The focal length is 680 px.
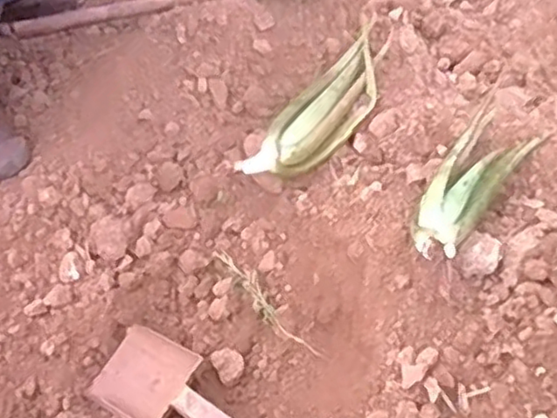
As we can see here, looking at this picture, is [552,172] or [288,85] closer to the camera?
[552,172]

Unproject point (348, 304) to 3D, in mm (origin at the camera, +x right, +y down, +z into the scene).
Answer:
(71, 97, 691)

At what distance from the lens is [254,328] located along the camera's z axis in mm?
758

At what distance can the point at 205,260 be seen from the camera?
2.624ft

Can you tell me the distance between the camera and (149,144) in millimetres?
854

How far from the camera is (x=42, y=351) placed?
0.73 m

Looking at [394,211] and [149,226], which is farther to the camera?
[149,226]

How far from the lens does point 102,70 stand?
0.95m

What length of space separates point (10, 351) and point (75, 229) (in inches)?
6.47

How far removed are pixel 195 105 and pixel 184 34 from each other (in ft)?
0.35

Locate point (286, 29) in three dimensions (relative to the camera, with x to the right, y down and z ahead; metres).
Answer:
(0.011, -0.255, 0.972)

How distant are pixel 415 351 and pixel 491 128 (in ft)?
1.01

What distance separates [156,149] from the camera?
85.2 cm

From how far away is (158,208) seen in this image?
32.64 inches

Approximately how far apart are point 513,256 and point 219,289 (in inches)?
12.62

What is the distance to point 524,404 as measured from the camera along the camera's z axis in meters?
0.61

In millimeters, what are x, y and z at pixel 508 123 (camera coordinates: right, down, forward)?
(272, -101, 820)

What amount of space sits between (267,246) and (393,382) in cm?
23.0

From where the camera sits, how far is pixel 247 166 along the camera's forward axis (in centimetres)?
78.7

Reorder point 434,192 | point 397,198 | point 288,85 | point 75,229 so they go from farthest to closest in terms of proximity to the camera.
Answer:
point 288,85, point 75,229, point 397,198, point 434,192

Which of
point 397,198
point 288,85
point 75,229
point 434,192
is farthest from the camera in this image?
point 288,85

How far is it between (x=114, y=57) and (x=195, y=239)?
330 millimetres

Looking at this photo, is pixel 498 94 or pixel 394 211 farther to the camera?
pixel 498 94
